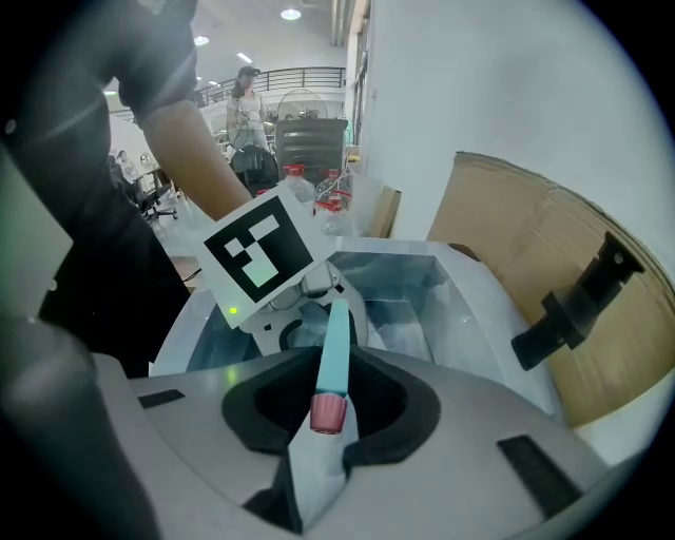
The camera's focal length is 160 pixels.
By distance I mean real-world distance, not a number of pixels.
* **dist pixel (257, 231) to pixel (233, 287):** 4.0cm
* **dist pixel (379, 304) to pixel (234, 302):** 30.8cm
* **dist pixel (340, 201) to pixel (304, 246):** 74.6cm
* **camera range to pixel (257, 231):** 9.1cm
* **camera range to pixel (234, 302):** 9.6cm
